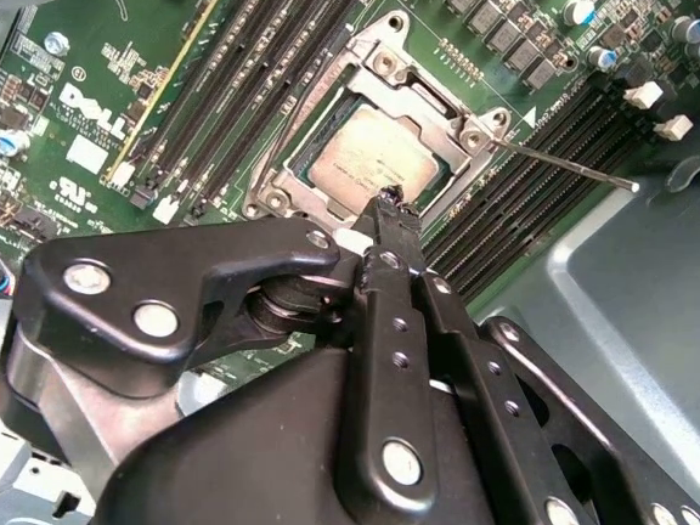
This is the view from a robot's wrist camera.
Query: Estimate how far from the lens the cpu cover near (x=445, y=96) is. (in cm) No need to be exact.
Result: The camera is 18 centimetres from the cpu cover near (x=445, y=96).
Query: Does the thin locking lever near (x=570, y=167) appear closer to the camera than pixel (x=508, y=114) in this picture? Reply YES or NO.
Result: YES.
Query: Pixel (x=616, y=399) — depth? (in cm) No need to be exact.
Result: Depth: 16 centimetres.
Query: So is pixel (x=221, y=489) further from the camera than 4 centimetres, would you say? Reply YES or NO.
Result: YES.
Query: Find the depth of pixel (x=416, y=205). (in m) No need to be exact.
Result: Around 0.21 metres.
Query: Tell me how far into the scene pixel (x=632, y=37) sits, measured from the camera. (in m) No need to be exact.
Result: It's about 0.18 metres away.
